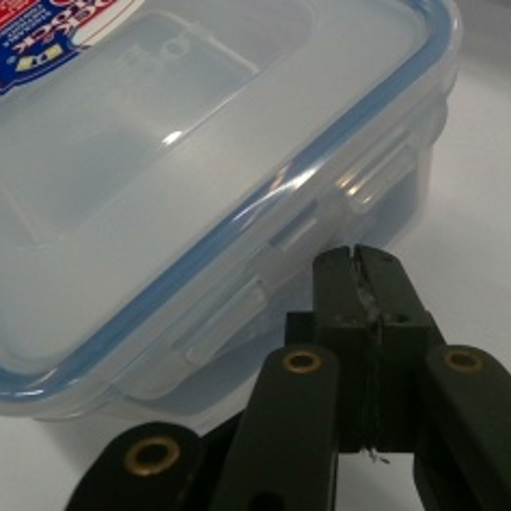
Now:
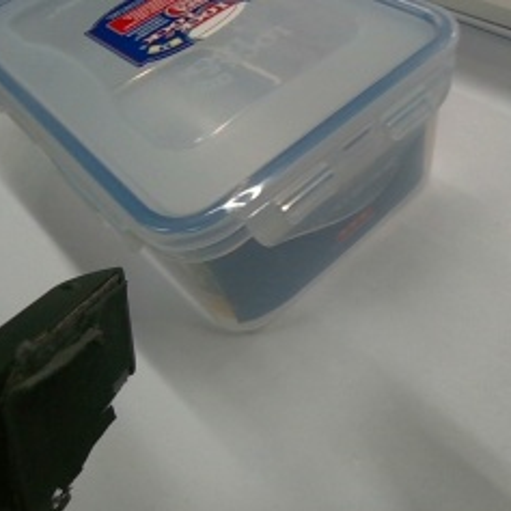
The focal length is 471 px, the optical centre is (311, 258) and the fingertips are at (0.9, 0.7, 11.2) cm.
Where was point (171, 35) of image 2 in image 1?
[50, 39]
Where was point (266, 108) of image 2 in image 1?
[163, 180]
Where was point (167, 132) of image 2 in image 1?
[27, 212]
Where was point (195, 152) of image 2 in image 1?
[61, 251]
